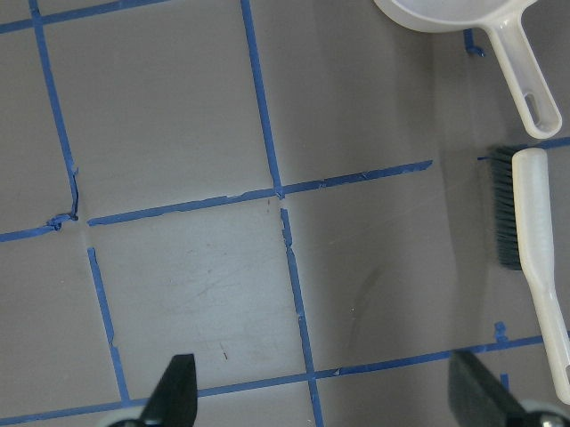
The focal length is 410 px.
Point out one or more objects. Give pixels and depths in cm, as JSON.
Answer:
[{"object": "brush", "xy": [534, 268], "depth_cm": 46.0}]

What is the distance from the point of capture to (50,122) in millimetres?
489

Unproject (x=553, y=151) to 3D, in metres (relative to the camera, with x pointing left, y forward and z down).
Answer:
(-0.313, 0.486, -0.072)

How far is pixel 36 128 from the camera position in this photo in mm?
491

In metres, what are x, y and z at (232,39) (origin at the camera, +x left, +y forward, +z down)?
(0.064, 0.474, -0.200)

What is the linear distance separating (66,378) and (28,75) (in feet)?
1.250

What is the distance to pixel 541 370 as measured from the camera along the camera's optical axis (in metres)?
0.520

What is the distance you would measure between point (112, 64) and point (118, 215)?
17.8cm

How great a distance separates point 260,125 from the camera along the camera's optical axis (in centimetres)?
48.7

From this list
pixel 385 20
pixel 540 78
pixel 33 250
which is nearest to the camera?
pixel 540 78

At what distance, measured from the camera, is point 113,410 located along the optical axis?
53.7 cm

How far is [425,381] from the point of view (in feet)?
1.721

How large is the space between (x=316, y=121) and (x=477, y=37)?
207mm

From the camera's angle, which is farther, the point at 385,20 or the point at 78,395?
the point at 78,395

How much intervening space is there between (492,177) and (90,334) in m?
0.534

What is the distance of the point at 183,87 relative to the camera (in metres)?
0.482

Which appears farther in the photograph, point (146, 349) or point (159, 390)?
point (146, 349)

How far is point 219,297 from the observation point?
515 millimetres
